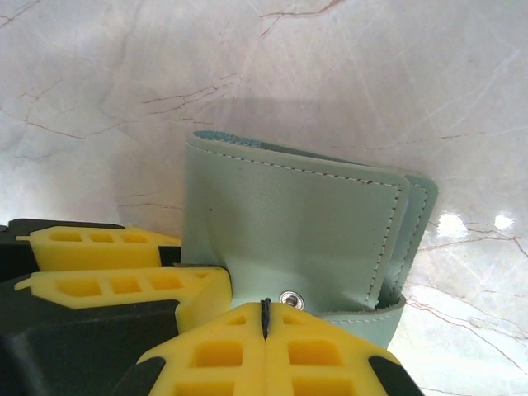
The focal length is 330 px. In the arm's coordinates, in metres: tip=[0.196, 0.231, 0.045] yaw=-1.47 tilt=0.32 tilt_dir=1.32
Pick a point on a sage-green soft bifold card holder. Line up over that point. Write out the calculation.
Sage-green soft bifold card holder: pixel (327, 228)
Spot straight below the gripper: (282, 282)
Gap right in the picture ≈ 0.013 m
Gap up in the picture ≈ 0.023 m
Picture right, in the arm's axes = (cos(yaw), sin(yaw)) = (cos(-1.47), sin(-1.47)) = (0.101, -0.995)
Picture up, in the arm's axes = (-sin(yaw), cos(yaw)) = (0.995, 0.101)
Move = gap right · picture right + gap up · picture up = 0.013 · (0.101, -0.995) + 0.023 · (0.995, 0.101) = (0.024, -0.011) m
Target = tip + move = (0.196, 0.231) + (0.024, -0.011) = (0.220, 0.220) m
Distance to move = √(0.024² + (-0.011)²) = 0.026 m
Lined up already (within 0.02 m)? 0.026 ≥ 0.02, so no
